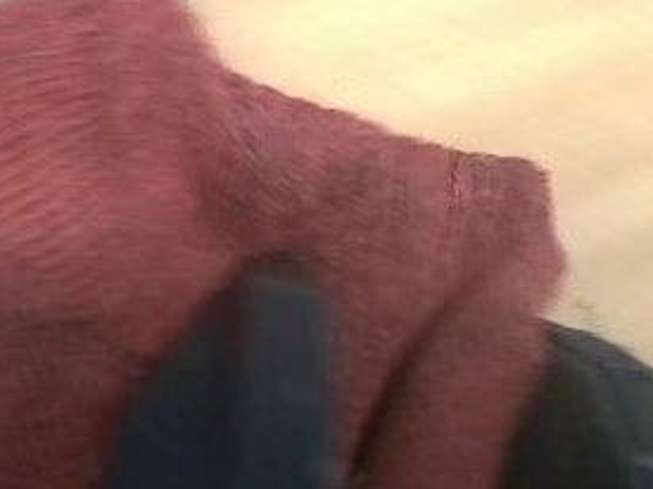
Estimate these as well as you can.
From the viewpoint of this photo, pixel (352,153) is 10.5 centimetres away.
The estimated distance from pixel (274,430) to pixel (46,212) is 4.2 centimetres.
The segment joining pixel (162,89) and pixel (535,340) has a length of 5.1 centimetres.
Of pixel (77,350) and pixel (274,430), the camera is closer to pixel (274,430).
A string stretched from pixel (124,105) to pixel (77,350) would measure 3.0 centimetres.
